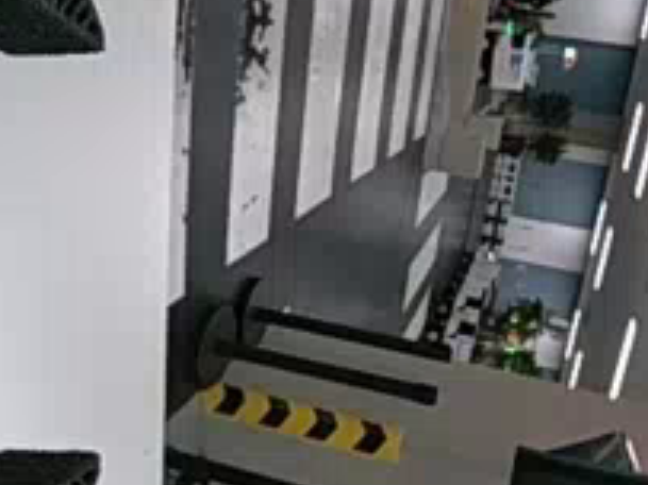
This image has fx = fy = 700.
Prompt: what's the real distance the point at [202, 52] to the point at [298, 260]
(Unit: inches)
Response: Straight line: 60.9 inches.

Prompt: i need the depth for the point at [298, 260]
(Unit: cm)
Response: It's 358.0 centimetres away.

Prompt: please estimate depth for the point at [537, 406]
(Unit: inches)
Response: 113.4 inches, roughly.

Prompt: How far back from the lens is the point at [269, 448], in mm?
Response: About 2713 millimetres.

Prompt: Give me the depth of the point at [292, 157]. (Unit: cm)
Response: The camera is 317.7 centimetres from the point at [292, 157].

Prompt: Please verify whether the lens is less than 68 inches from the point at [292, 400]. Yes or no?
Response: no

